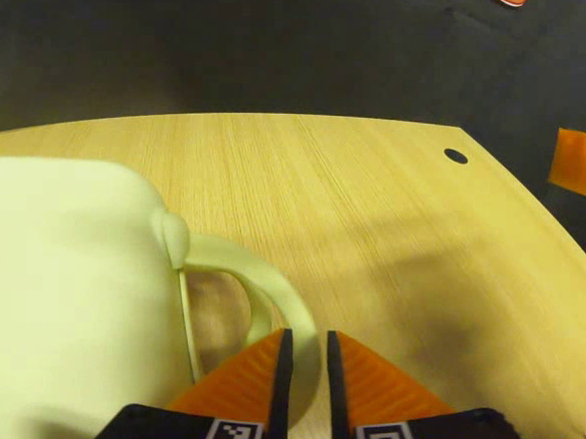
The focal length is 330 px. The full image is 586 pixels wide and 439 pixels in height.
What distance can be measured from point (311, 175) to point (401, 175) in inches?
5.76

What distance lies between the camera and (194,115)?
0.502 m

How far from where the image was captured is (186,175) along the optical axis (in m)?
0.416

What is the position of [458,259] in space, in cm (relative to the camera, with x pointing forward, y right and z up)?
(36.4, 20.9, -6.0)

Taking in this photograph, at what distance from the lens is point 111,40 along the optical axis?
1.050 ft

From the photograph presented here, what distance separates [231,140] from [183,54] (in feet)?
0.552

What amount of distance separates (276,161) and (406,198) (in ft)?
0.657

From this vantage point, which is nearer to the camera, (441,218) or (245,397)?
(245,397)

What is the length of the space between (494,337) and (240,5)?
55.8cm

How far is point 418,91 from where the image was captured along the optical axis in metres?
0.517

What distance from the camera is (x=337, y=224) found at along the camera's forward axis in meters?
0.388

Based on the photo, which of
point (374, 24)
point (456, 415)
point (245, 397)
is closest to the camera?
point (456, 415)

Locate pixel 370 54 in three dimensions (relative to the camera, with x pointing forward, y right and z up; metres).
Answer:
(0.446, 0.123, 0.306)

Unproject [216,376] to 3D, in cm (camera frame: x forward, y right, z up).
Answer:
(10.5, -3.0, -6.8)

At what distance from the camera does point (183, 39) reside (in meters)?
0.355

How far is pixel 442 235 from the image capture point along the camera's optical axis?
0.392 metres

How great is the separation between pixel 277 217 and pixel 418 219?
19.2cm

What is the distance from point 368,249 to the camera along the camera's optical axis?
1.194 feet

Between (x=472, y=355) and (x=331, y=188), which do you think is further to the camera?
(x=331, y=188)

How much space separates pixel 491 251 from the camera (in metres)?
0.378

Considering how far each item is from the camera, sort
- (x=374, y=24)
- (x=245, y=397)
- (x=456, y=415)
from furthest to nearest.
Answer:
(x=374, y=24) → (x=245, y=397) → (x=456, y=415)

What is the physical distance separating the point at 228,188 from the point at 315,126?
222 millimetres
